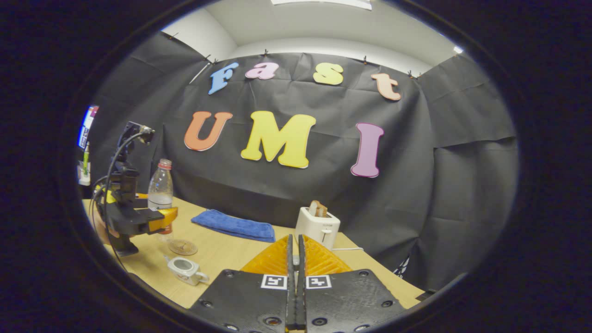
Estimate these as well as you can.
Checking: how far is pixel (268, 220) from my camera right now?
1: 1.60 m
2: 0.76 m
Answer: 2
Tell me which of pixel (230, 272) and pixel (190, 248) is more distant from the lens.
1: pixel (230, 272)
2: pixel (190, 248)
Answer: 2
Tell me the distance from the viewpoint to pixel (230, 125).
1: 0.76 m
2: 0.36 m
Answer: 1
